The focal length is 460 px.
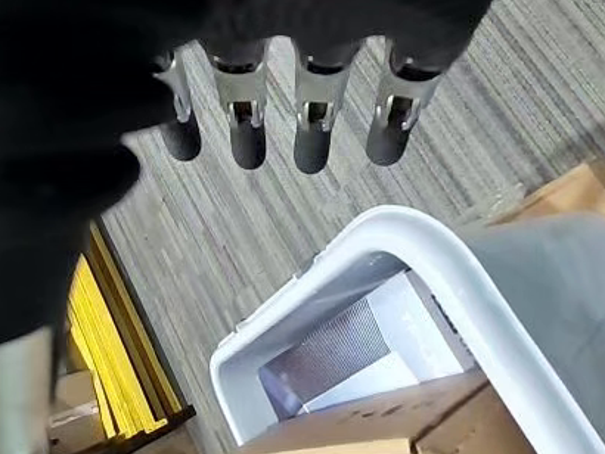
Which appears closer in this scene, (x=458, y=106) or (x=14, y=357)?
(x=14, y=357)

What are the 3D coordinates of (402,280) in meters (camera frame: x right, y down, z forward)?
(0.071, 0.039, 0.342)

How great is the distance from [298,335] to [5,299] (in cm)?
39.7

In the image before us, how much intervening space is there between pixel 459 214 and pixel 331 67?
2.214 feet

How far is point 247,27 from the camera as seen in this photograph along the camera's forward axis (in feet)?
0.27

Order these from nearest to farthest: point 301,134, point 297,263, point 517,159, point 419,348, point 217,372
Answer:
point 301,134, point 419,348, point 217,372, point 517,159, point 297,263

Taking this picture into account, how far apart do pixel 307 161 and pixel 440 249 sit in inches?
4.70

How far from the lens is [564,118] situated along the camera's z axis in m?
0.63

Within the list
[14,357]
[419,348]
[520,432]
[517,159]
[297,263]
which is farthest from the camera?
[297,263]

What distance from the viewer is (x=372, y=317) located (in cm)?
37.2

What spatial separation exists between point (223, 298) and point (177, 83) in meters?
1.22

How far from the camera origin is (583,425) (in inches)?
10.02

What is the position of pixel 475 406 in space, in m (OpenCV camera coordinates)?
(0.096, 0.101, 0.269)

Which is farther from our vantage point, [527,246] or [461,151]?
[461,151]

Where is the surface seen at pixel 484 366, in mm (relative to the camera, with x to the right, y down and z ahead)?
(98, 76, 262)

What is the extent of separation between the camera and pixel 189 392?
5.289 ft

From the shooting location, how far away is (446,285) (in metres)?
0.27

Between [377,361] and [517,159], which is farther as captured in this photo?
[517,159]

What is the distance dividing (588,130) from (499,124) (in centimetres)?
10.7

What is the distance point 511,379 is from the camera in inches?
10.03

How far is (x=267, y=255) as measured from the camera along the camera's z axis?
1.11 metres

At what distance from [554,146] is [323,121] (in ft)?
1.89

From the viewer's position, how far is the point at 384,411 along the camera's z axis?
0.31 metres
